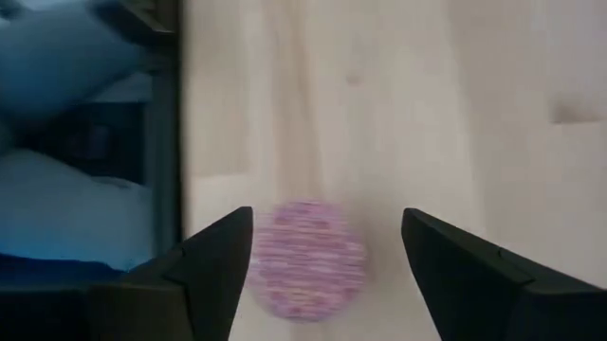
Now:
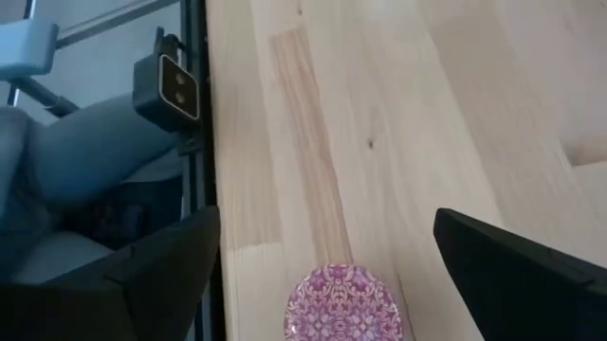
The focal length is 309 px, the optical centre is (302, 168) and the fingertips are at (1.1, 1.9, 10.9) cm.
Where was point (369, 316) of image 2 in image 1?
[331, 252]
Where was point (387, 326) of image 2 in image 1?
[348, 263]
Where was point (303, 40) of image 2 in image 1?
out of view
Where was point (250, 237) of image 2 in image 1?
[217, 167]
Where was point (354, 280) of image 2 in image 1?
[320, 218]
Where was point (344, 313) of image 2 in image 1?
[306, 247]
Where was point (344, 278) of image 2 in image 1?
[310, 215]
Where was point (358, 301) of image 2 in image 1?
[322, 238]
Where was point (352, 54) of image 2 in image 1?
out of view
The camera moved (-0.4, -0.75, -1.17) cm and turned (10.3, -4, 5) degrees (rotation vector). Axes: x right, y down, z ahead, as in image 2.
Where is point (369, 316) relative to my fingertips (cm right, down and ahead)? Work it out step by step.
In image 1: (331, 252)
Lens distortion: small
Corrected for the turn = (331, 252) rotated by (-10.3, 4, -5) degrees = (366, 312)
Parallax in y = 312 - 316 = -4 px, too small to triangulate
Depth by eye: about 14.7 cm
Right of the camera = (x - centre x) * depth / focal length = (369 - 302) * 14.7 / 309 = 3.2 cm
Down from the camera = (y - centre y) * depth / focal length = (316 - 168) * 14.7 / 309 = 7.0 cm
Offset = (right, down, depth) - fingertips = (3.2, 7.0, 14.7) - (1.1, 1.9, 10.9) = (2.1, 5.1, 3.8) cm
Would the fingertips close on that exact spot? no
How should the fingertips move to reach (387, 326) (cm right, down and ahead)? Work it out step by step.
In image 1: (348, 263)
Lens distortion: small
Corrected for the turn = (348, 263) rotated by (-10.3, 4, -5) degrees = (386, 324)
Parallax in y = 324 - 326 = -2 px, too small to triangulate
Depth by eye: about 14.4 cm
Right of the camera = (x - centre x) * depth / focal length = (387 - 302) * 14.4 / 309 = 4.0 cm
Down from the camera = (y - centre y) * depth / focal length = (326 - 168) * 14.4 / 309 = 7.4 cm
Offset = (right, down, depth) - fingertips = (4.0, 7.4, 14.4) - (1.1, 1.9, 10.9) = (2.9, 5.5, 3.5) cm
Would the fingertips close on that exact spot? no
